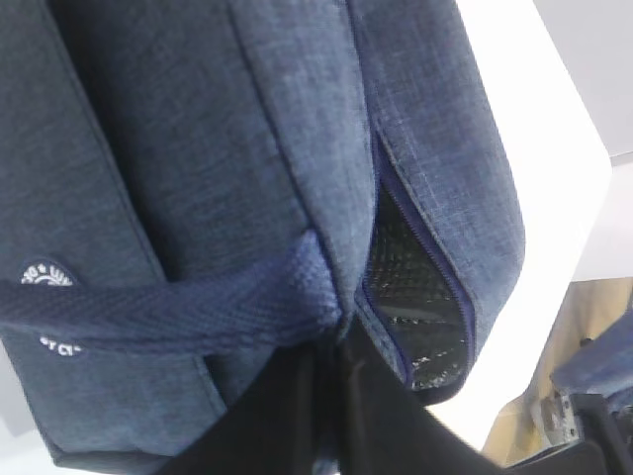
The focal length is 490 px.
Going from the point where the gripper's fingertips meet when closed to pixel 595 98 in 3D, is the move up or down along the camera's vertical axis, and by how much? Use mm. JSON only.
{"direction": "up", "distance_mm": 206}

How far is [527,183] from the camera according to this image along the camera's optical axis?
1.708 ft

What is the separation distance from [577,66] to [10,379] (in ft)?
2.32

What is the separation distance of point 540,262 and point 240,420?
19.60 inches

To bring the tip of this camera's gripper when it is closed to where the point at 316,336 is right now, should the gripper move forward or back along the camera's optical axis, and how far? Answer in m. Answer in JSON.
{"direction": "back", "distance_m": 0.025}

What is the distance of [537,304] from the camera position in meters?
0.49

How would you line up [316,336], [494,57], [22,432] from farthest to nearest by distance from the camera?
[494,57]
[22,432]
[316,336]

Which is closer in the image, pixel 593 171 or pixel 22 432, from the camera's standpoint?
pixel 22 432

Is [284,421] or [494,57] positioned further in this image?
[494,57]

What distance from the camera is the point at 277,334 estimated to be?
95 mm

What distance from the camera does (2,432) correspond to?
0.698 feet

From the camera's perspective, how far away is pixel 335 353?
0.10 metres

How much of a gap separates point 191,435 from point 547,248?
48.0cm

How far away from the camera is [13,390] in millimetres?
217

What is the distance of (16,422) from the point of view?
216 mm

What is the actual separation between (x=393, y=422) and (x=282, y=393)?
1.9 centimetres

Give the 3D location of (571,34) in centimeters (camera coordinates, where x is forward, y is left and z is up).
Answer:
(64.2, -33.2, 24.5)

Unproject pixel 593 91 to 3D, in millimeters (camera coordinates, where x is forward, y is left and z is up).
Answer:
(676, -382, 179)

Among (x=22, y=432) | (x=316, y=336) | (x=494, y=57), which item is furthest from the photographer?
(x=494, y=57)

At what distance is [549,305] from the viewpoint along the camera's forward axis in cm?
50.5

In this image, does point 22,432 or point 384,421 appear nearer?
point 384,421

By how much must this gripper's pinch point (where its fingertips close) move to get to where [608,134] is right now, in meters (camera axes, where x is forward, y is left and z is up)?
(0.589, -0.419, 0.161)

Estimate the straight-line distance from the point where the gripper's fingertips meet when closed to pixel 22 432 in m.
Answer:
0.17

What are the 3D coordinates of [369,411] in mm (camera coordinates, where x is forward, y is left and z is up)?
(77, -8, -30)

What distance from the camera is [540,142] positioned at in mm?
552

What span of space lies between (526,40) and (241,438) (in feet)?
2.02

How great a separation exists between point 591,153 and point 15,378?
657 mm
